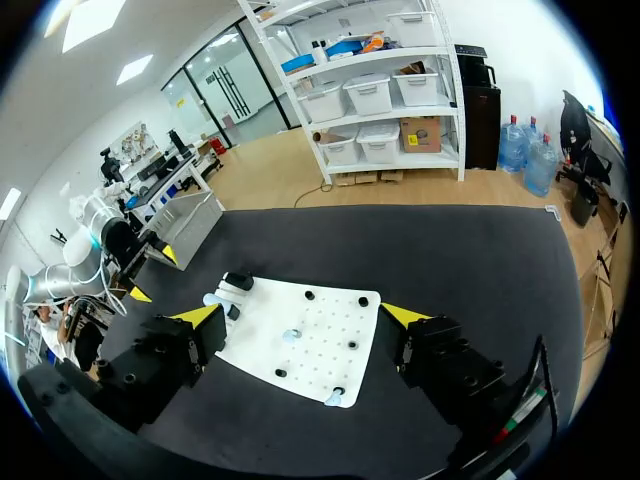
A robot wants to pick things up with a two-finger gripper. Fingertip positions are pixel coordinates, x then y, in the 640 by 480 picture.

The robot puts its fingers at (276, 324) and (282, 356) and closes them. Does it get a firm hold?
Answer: No

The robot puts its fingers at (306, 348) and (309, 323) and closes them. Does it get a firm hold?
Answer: No

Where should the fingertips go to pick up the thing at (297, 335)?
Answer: [[292, 324], [292, 345]]

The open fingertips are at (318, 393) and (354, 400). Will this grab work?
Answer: Yes

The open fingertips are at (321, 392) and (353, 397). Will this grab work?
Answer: Yes

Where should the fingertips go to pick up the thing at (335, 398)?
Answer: [[321, 392], [352, 398]]

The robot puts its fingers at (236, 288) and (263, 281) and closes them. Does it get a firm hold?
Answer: No

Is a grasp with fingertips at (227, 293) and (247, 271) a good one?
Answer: Yes

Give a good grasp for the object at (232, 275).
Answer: [[225, 283], [263, 277]]

